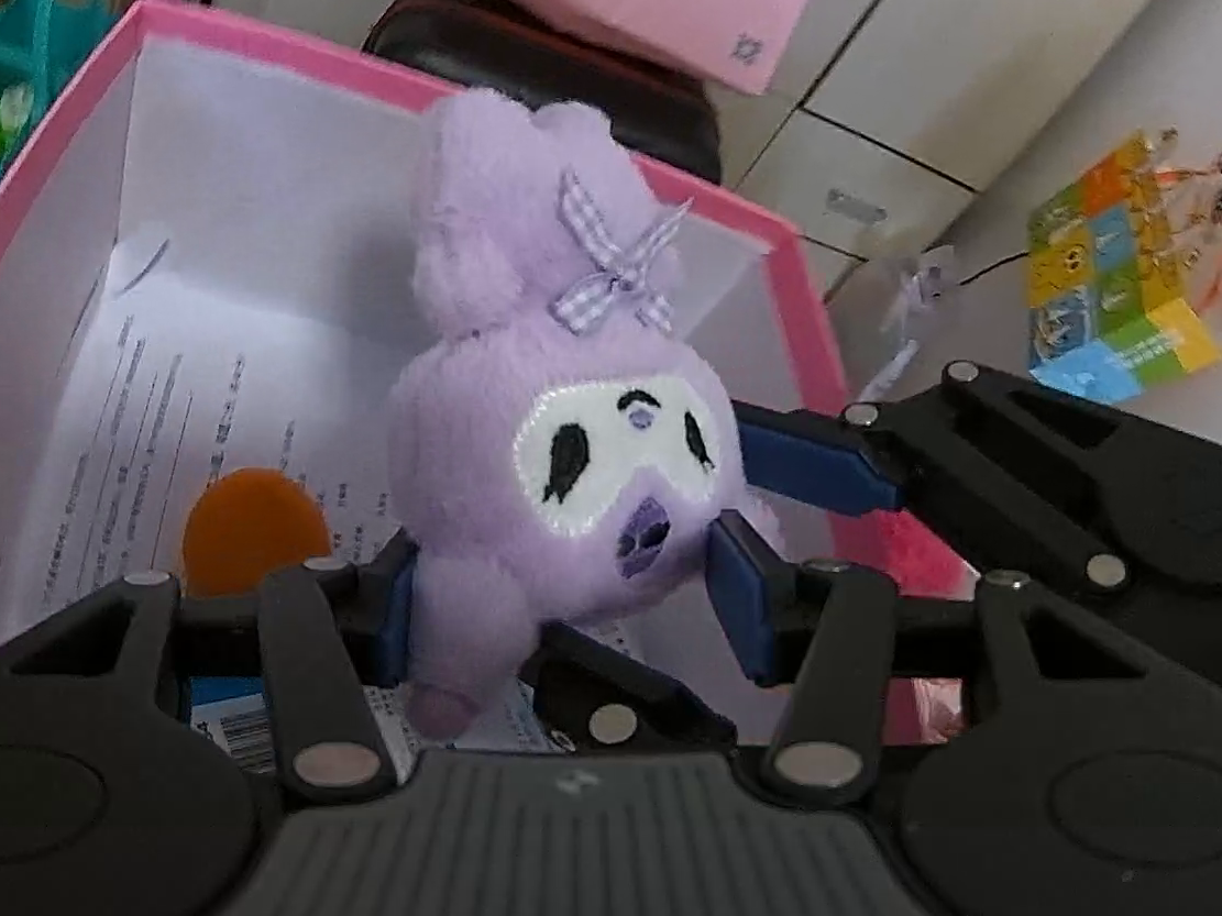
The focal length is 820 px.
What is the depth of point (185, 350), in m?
0.245
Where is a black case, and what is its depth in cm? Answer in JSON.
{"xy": [550, 63], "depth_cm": 73.0}
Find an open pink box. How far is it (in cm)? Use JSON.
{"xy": [11, 206], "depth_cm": 13.5}
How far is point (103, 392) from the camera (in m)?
0.223
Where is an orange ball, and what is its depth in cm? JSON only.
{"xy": [255, 525], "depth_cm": 18.1}
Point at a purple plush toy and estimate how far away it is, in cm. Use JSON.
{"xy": [562, 471], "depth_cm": 13.4}
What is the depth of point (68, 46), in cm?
75.0
